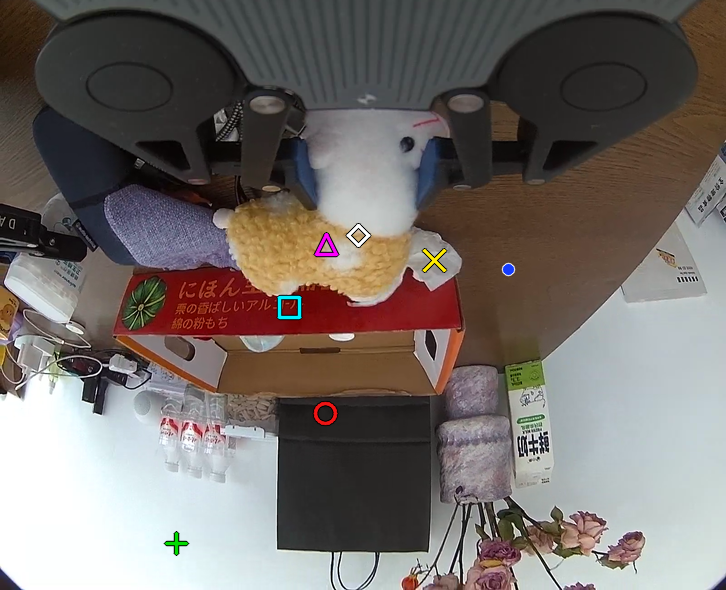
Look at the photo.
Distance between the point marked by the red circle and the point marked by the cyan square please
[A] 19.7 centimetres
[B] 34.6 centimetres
[B]
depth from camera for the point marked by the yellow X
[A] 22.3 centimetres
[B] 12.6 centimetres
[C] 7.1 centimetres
[A]
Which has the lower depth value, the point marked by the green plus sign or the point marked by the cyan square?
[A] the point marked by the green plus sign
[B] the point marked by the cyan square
[B]
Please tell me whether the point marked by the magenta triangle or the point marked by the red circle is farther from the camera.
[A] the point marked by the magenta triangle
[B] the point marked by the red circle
[B]
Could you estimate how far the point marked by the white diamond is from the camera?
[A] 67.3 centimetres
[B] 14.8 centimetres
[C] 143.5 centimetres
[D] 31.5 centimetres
[B]
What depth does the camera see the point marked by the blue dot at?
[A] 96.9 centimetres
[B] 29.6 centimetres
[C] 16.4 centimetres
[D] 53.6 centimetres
[B]
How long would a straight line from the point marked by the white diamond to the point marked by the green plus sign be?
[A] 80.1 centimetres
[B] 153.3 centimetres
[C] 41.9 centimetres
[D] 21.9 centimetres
[A]
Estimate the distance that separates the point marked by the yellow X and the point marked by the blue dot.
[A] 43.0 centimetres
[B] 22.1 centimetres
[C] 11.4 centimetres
[C]
